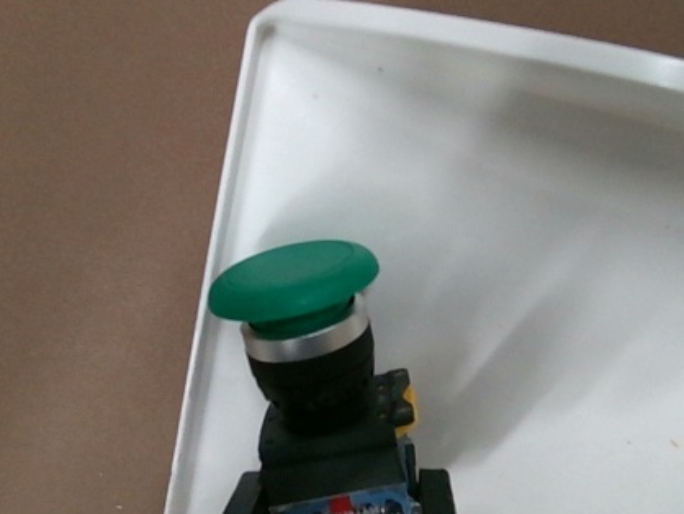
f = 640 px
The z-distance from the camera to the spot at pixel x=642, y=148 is 5.9 in.
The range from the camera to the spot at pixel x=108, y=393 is 10.5 in.
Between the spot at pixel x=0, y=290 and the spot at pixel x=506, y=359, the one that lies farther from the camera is the spot at pixel x=0, y=290.
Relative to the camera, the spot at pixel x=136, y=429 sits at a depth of 10.6 in.
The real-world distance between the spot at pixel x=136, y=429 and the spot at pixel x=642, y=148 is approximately 8.8 in.
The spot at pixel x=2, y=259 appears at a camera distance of 9.9 in.
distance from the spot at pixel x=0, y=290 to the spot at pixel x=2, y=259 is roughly 0.5 in
